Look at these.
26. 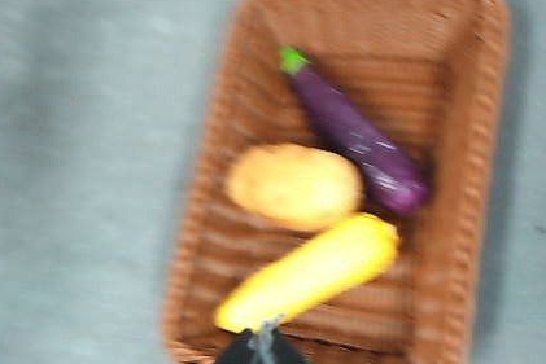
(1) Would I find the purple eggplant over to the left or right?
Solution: right
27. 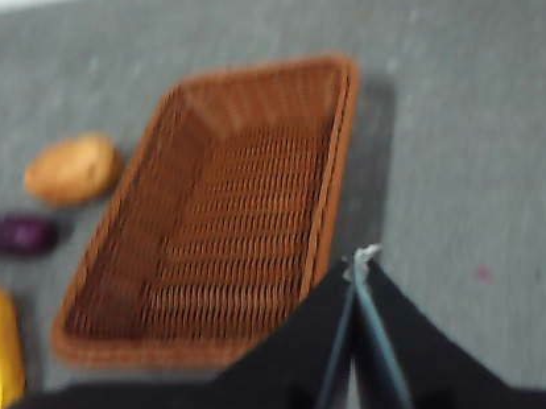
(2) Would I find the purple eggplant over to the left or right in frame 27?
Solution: left
